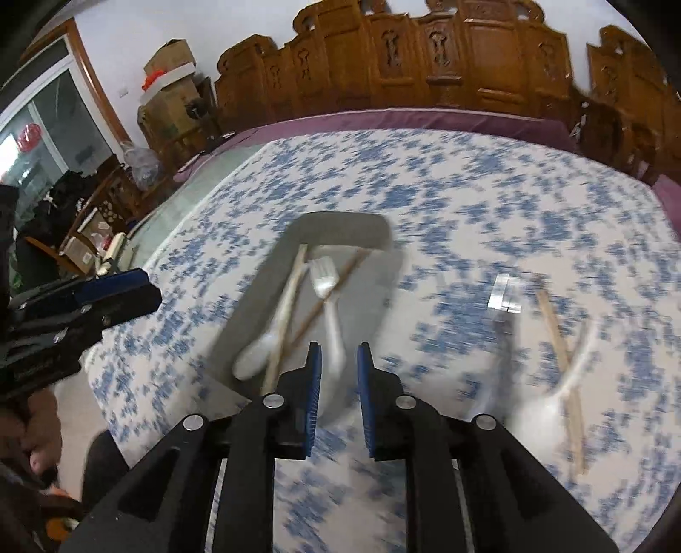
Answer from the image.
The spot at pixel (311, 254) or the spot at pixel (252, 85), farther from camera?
spot at pixel (252, 85)
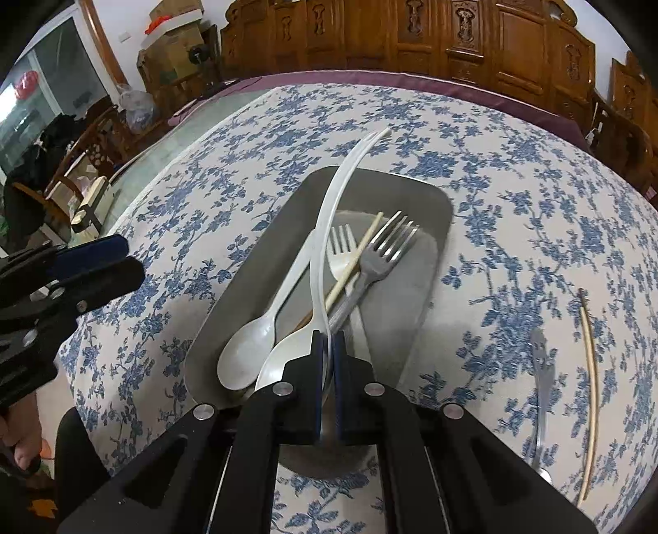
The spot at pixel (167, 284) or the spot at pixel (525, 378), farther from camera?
spot at pixel (167, 284)
